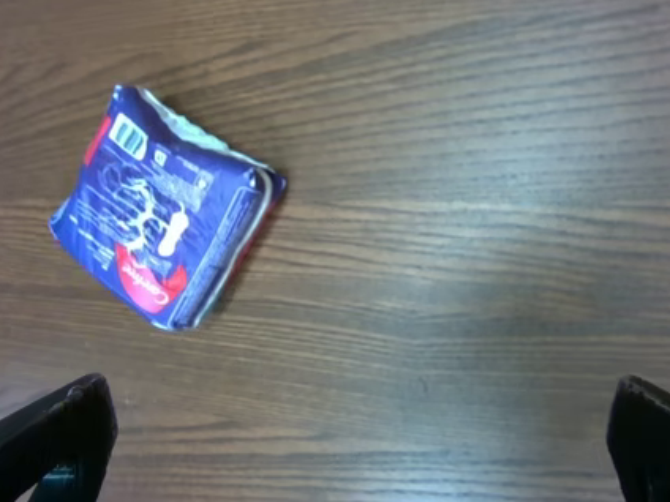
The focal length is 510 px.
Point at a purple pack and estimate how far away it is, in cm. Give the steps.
Pixel: (158, 218)
Endpoints: (82, 164), (237, 262)
Apparent size = √((237 − 82)² + (262 − 164)²) = 183 px
Actual size ≈ 12.9 cm
Depth = focal length × actual size ÷ apparent size = 510 × 12.9 ÷ 183 = 36.0 cm
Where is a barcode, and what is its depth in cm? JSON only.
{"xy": [127, 133], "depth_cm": 34.1}
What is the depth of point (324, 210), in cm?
36.5
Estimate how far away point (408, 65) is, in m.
0.35
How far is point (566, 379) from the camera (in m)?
0.32
